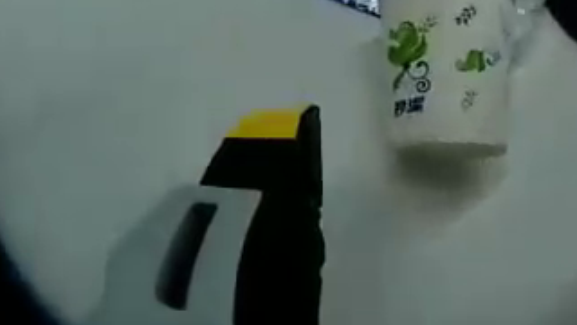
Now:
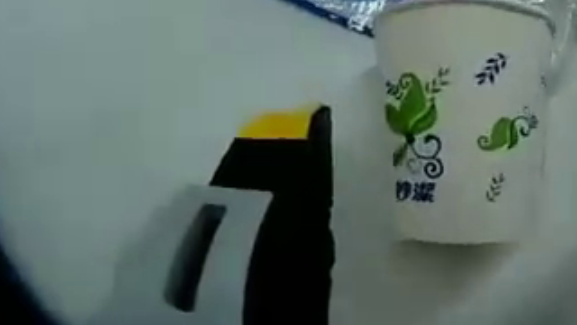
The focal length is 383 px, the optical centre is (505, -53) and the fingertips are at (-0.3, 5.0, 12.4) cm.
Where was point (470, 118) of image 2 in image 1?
[450, 48]
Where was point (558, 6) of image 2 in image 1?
out of view
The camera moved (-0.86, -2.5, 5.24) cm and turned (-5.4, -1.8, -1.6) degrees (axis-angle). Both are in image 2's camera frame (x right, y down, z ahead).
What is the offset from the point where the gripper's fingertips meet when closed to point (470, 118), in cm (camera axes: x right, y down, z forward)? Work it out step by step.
Same point in image 1: (450, 48)
Lens distortion: noticeable, but triangulation still works here
Corrected for the turn = (450, 48) rotated by (5.4, 1.8, 1.6) degrees = (461, 9)
Disparity in y = 9 - 118 = -109 px
Pixels from centre = 9 - (-53) = 62 px
Depth = (focal length * move down - pixels from centre * move ahead) / disparity = (383 * (-2.5) - 62 * 5.24) / (-109) = (-957.5 - 324.88) / (-109) = -1282.38 / (-109) = 11.8 cm
Right of the camera ≈ -1.2 cm
Down from the camera ≈ 5.6 cm
Offset = (right, down, depth) - fingertips = (-1.2, 5.6, 11.8) - (-0.3, 5.0, 12.4) = (-0.9, 0.6, -0.6) cm
Would closing now pinch that exact spot? yes
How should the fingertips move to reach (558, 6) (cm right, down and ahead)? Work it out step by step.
Same point in image 1: out of view, so can't triangulate
Depth ≈ 17.9 cm
Right of the camera = (x - centre x) * depth / focal length = (558 - 505) * 17.9 / 383 = 2.5 cm
Down from the camera = (y - centre y) * depth / focal length = (6 - (-53)) * 17.9 / 383 = 2.8 cm
Offset = (right, down, depth) - fingertips = (2.5, 2.8, 17.9) - (-0.3, 5.0, 12.4) = (2.8, -2.2, 5.5) cm
Would closing now pinch that exact spot? no
